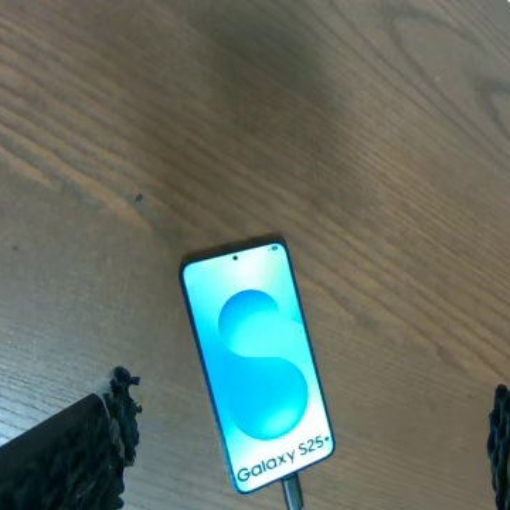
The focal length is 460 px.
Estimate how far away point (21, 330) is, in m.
0.26
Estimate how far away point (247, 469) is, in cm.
29.8
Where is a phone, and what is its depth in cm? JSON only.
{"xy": [238, 285], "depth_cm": 30.3}
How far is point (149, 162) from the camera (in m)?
0.29
